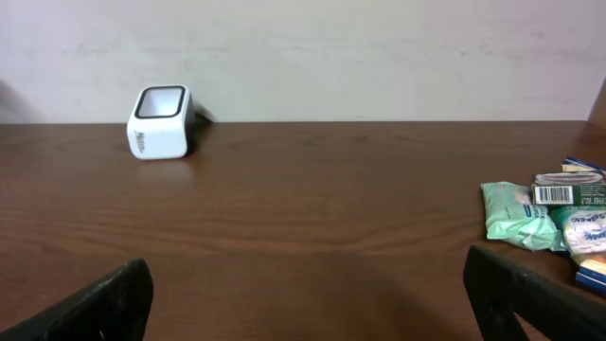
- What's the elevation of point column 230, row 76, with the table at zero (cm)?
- 9.6 centimeters.
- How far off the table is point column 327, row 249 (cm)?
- 0.0 centimeters.
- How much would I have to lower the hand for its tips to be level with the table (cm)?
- 16.7 centimeters.
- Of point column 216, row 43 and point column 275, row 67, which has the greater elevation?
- Point column 216, row 43.
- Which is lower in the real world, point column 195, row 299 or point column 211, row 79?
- Point column 195, row 299.
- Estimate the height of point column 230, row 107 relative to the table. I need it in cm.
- 3.7 centimeters.
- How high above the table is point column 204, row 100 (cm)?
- 5.2 centimeters.
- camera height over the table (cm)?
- 24.7 centimeters.
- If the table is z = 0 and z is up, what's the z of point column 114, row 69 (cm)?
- 10.8 centimeters.
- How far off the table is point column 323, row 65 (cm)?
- 11.6 centimeters.
